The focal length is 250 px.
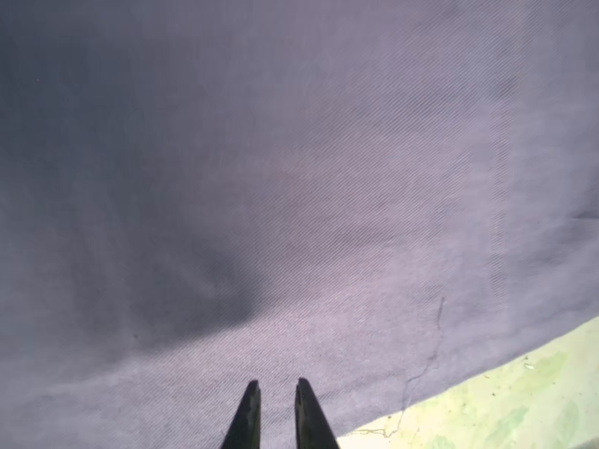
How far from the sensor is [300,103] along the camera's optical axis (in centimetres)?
10.9

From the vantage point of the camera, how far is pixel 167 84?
9.3 centimetres

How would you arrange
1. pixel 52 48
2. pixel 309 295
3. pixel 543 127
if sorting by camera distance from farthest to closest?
pixel 543 127
pixel 309 295
pixel 52 48

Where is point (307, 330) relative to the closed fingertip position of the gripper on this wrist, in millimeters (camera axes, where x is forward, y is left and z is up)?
(41, -13, 4)

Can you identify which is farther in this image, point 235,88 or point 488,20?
point 488,20

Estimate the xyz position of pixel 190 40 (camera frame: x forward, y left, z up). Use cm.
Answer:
(9.3, 4.0, 6.3)

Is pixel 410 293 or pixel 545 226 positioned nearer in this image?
pixel 410 293

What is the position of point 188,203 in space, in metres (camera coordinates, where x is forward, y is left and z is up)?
(0.102, 0.047, 0.008)

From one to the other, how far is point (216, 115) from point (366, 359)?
14.3 centimetres

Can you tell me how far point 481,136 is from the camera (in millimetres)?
139

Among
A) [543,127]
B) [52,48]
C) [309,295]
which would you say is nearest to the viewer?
[52,48]

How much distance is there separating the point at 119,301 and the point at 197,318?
33 mm

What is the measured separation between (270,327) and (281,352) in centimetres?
1.6

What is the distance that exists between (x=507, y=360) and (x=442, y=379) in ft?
0.183

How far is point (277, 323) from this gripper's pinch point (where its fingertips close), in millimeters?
37

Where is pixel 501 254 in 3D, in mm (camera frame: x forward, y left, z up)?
(160, -119, -17)

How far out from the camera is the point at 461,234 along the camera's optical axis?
147 millimetres

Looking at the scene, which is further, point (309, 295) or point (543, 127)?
point (543, 127)

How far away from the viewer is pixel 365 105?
11.8 centimetres

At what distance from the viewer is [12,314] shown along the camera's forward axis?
8.7 cm

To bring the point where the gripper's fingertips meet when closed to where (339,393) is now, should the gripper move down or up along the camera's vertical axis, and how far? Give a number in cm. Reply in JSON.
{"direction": "down", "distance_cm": 3.6}

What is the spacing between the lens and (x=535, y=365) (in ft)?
0.656

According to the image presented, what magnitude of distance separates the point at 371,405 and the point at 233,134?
166 mm

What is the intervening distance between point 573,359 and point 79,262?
13.44 inches

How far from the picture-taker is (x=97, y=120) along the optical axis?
87 mm

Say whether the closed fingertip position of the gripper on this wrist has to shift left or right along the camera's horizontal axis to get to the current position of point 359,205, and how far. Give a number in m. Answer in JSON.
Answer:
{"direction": "right", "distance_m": 0.037}

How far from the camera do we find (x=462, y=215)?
145 millimetres
